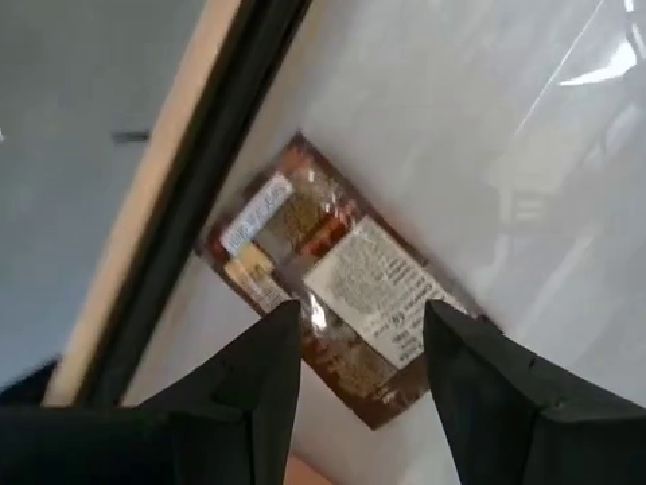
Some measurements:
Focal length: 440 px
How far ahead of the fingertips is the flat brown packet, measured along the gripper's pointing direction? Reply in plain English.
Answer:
Counting only the direction the gripper points, the flat brown packet is ahead of the jaw tips by 7.7 cm.
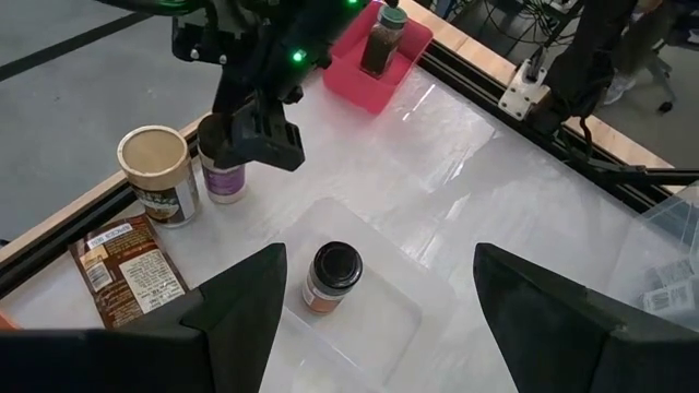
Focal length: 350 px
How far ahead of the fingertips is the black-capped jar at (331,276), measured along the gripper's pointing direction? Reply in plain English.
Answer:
Counting only the direction the gripper points, the black-capped jar at (331,276) is ahead of the jaw tips by 16.8 cm.
